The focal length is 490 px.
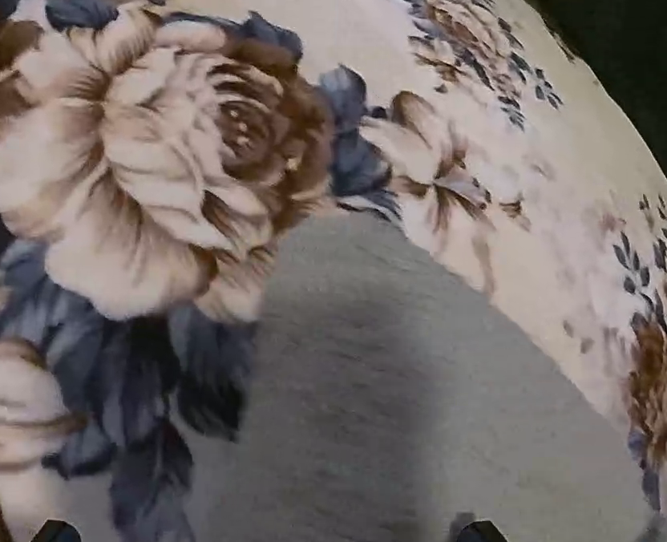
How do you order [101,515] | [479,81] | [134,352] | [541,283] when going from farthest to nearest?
[479,81]
[541,283]
[134,352]
[101,515]

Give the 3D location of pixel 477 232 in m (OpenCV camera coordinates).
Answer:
(0.092, -0.028, 0.305)

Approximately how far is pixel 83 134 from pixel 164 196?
0.173ft

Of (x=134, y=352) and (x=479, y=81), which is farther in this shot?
(x=479, y=81)

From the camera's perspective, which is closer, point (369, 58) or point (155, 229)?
point (155, 229)

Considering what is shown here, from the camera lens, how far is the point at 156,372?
18.4cm

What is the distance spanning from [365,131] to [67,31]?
0.185 meters

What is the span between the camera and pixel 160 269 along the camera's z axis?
201 millimetres

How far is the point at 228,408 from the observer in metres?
0.193

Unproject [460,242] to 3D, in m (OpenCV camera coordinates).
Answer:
(0.078, -0.020, 0.294)

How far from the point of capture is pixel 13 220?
0.177 meters

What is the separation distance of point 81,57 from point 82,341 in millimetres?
159

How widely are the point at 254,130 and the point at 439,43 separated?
213 millimetres

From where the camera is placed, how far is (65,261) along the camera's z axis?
18.3 cm

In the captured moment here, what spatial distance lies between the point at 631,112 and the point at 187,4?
1.718 feet

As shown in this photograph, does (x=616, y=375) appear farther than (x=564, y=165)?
No

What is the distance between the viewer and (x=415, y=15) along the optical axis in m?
0.377

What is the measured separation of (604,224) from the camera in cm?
40.2

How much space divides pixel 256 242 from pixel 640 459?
34.5 cm

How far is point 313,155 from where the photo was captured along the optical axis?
0.267 meters

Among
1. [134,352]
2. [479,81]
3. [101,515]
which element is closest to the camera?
[101,515]

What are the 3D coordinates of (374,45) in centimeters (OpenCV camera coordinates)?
(3.4, -16.9, 33.4)

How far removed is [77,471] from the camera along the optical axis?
6.01 inches
